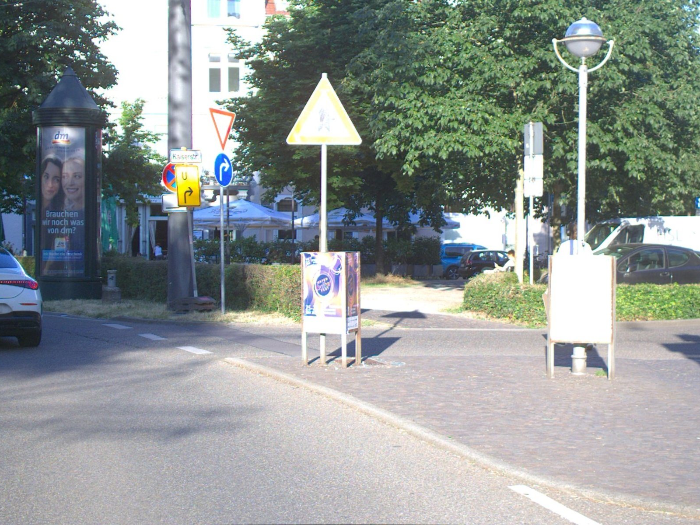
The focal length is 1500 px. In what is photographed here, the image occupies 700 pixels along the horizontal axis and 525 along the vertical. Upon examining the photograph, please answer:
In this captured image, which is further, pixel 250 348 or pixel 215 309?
pixel 215 309

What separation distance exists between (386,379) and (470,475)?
6.11m

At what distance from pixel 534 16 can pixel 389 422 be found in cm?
1884

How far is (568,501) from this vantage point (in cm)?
864

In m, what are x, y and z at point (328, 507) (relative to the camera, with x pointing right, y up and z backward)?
(-0.12, -1.42, -8.75)

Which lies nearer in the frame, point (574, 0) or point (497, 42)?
point (574, 0)

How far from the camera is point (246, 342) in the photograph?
874 inches

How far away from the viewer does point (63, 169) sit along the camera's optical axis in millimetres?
34273

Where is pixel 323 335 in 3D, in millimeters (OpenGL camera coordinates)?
(-422, -1151, -23871)

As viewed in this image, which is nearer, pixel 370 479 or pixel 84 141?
pixel 370 479

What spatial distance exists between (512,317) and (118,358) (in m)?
9.28

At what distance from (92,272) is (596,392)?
2122 centimetres

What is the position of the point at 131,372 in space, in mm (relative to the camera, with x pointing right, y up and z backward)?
(-2555, -1288, -17545)

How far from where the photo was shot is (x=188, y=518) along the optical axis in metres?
8.36

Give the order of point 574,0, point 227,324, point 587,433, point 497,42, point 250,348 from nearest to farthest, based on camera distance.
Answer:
point 587,433
point 250,348
point 227,324
point 574,0
point 497,42

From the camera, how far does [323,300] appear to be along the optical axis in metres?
25.5

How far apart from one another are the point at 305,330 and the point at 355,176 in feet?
56.9

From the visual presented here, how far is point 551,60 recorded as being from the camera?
30.9m

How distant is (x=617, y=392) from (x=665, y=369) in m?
3.40

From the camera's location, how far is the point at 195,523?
8163mm

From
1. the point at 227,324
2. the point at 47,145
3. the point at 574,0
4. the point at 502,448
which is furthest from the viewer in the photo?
the point at 47,145

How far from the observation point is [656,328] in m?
26.7

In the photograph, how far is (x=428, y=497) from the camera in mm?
8959
